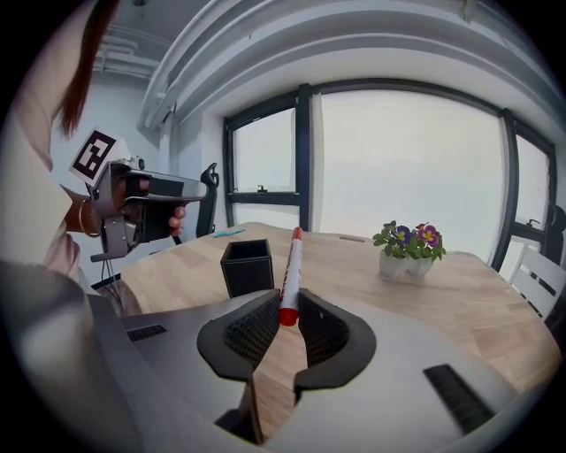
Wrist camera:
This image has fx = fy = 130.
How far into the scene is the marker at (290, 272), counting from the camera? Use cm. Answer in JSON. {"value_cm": 12.2}
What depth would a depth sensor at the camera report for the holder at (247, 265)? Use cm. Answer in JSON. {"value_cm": 21.2}
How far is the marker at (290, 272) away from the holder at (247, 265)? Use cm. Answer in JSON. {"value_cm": 11.7}
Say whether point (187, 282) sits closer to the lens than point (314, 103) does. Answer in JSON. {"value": true}
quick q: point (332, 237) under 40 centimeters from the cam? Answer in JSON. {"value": false}
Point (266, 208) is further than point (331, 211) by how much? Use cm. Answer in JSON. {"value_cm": 23.7}
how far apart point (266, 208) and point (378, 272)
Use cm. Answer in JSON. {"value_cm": 103.7}
